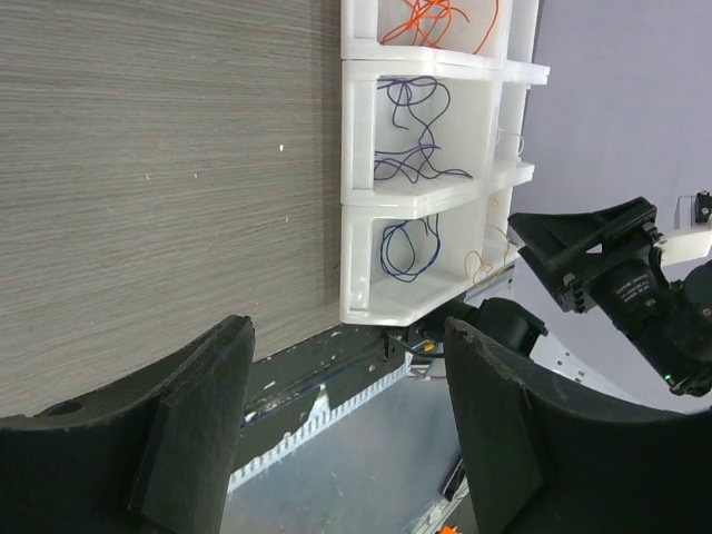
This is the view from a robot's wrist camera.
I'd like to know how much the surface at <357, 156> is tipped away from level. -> roughly 45 degrees
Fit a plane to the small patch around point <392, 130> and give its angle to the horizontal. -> roughly 1 degree
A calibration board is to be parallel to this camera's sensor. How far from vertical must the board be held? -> roughly 38 degrees
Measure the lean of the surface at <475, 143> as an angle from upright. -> roughly 9 degrees
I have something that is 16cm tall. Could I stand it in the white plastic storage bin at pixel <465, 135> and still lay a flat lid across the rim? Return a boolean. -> false
